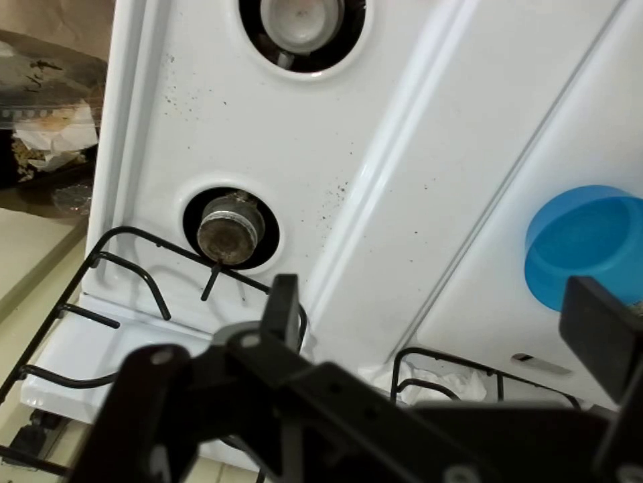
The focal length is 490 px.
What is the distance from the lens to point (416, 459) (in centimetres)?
7.2

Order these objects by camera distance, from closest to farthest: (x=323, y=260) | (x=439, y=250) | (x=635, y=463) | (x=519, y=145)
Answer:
1. (x=635, y=463)
2. (x=519, y=145)
3. (x=439, y=250)
4. (x=323, y=260)

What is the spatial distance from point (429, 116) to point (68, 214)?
0.489 meters

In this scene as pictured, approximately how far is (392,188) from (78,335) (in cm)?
38.5

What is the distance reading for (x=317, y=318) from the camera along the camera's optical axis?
54.7cm

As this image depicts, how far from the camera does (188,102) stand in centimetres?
44.2

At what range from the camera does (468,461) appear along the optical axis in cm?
7.1

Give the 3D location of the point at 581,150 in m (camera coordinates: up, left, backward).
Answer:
(0.074, -0.213, -0.396)

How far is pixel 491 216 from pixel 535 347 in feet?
0.572

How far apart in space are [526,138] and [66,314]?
520 mm

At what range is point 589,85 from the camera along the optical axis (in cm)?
37.1

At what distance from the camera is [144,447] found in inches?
3.28

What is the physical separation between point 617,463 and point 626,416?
0.014 meters

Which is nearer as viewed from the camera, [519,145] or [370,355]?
[519,145]

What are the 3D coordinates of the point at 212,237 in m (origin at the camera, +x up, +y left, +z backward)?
(0.004, 0.109, -0.495)

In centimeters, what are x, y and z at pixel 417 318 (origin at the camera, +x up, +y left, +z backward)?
(-8.2, -10.3, -52.4)

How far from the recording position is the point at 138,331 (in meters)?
0.582

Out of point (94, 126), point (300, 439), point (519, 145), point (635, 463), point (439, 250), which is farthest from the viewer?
point (94, 126)

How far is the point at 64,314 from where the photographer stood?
1.876 feet

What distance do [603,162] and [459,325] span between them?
8.39 inches

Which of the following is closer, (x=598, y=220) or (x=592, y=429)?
(x=592, y=429)

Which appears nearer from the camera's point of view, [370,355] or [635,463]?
[635,463]

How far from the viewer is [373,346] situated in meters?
0.557
